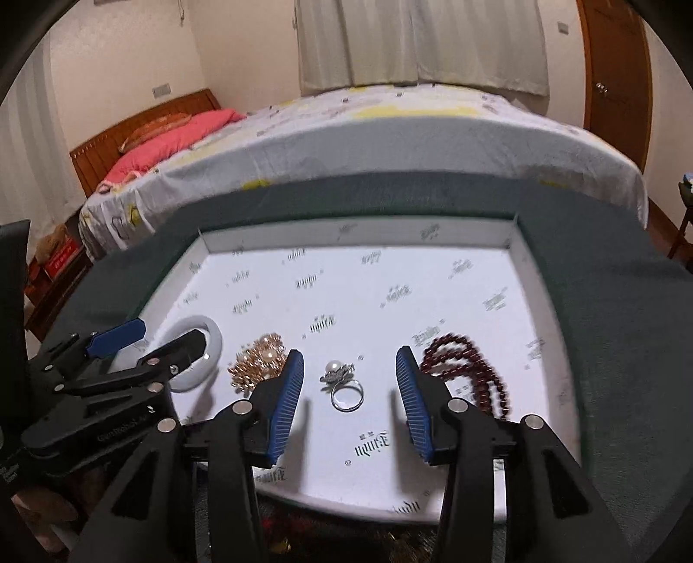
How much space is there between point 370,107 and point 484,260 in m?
0.548

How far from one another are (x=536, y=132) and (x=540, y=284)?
0.352m

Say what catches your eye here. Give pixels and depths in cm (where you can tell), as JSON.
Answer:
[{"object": "lid", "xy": [359, 234], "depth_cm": 23.4}, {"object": "dark red bead bracelet", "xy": [470, 372]}, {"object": "silver pearl ring", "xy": [342, 385]}, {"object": "bangle", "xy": [215, 345]}, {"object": "gold pearl brooch", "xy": [260, 361], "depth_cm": 16.1}]

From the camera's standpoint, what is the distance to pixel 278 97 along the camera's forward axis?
1553 millimetres

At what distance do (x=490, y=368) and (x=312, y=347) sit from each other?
113 millimetres

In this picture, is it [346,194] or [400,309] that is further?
[346,194]

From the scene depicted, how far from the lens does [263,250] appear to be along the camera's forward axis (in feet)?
0.872

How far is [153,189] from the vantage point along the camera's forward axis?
58.3 centimetres

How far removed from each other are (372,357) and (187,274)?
221mm

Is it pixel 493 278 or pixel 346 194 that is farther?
pixel 346 194

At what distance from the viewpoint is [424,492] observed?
10.0 centimetres

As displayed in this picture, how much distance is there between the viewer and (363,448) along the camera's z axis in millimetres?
123

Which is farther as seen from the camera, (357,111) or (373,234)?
(357,111)

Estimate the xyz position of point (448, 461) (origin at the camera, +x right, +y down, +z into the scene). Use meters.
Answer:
(0.029, 0.051, 0.063)

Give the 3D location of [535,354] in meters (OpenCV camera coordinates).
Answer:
(0.119, 0.041, 0.137)

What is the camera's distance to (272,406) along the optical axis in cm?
8.1

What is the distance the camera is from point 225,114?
1.192 metres

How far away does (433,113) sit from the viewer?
36.5cm
